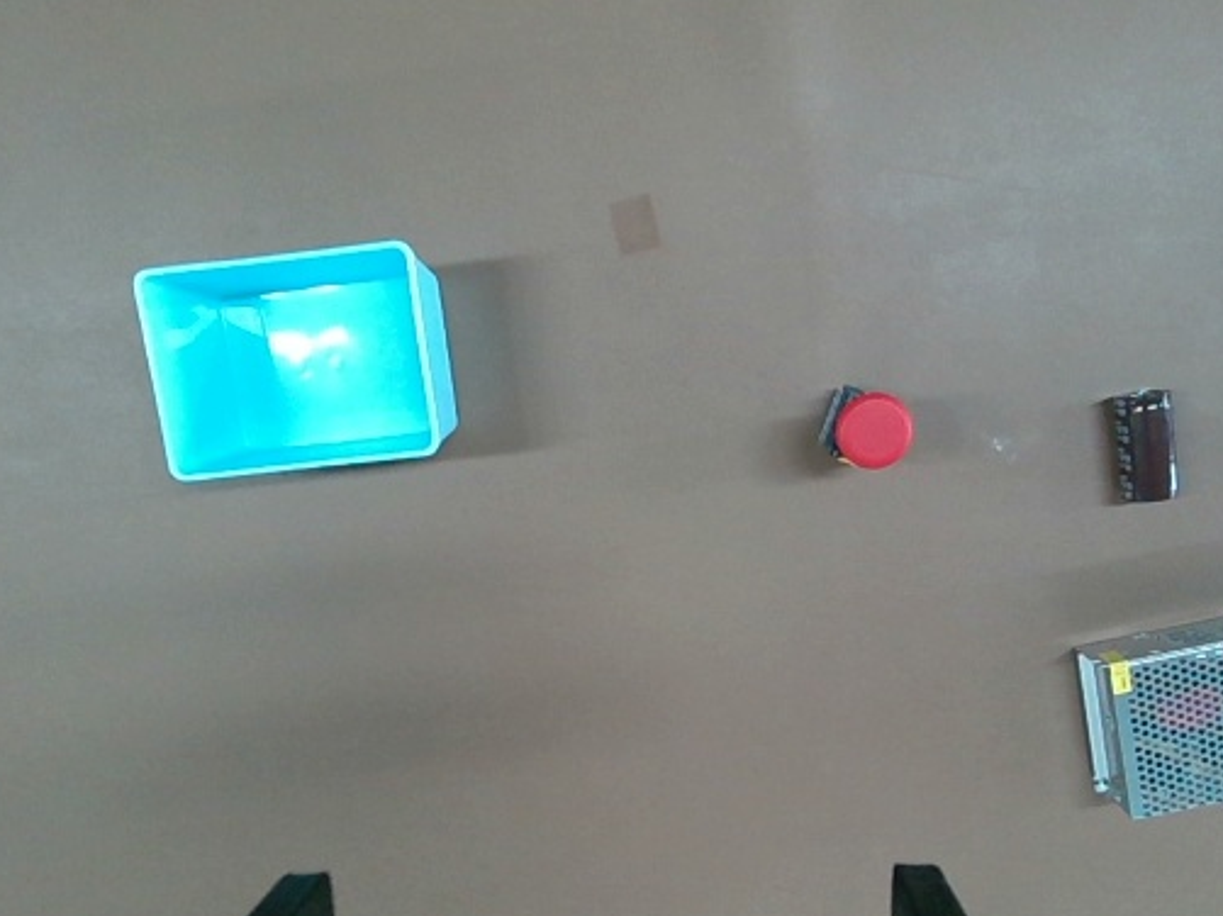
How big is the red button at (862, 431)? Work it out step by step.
Actual size ~ 4.0 cm
Opposite edges: (834, 431), (912, 431)
Size in pixels = 912 - 834 = 78 px
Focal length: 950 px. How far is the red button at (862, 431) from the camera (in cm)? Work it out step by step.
Depth = focal length * actual size / size in pixels = 950 * 4.0 / 78 = 48.7 cm
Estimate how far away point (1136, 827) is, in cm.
59.3
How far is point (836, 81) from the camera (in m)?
0.521
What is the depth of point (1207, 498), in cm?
55.7
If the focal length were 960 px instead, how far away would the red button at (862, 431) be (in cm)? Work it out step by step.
Depth = focal length * actual size / size in pixels = 960 * 4.0 / 78 = 49.2 cm
